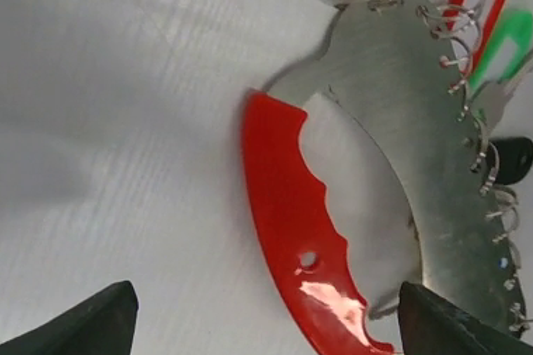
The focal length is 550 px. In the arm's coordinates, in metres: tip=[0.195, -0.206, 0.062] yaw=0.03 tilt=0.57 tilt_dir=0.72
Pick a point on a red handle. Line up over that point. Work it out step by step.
Red handle: at (303, 247)
Spot straight below the gripper: (200, 209)
Offset right in the image: about 0.028 m
Offset up in the image: about -0.011 m
Image right, in the arm's axes = (cos(yaw), sin(yaw)) = (cos(0.03), sin(0.03)) = (1.000, 0.030)
Image up, in the arm's axes = (-sin(yaw), cos(yaw)) = (-0.030, 1.000)
Move = offset right * image right + offset up * image up = 0.028 * (1.000, 0.030) + (-0.011) * (-0.030, 1.000) = (0.028, -0.010) m
Goal = tip + move = (0.195, -0.206) + (0.028, -0.010) = (0.223, -0.216) m
Length of the move = sqrt(0.028^2 + (-0.010)^2) = 0.030 m
Lined up already (within 0.02 m)? 0.030 >= 0.02, so no
